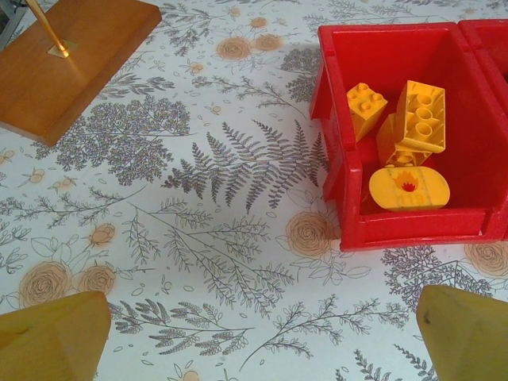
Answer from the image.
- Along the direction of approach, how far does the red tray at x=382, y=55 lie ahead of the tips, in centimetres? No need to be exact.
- 23 centimetres in the pointing direction.
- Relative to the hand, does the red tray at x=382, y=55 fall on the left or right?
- Right!
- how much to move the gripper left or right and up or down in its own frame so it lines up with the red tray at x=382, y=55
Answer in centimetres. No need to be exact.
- It's 11 centimetres to the right and 6 centimetres up.
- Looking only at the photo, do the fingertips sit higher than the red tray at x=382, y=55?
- No.
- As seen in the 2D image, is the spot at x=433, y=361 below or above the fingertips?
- The spot at x=433, y=361 appears below the fingertips in the 2D image.
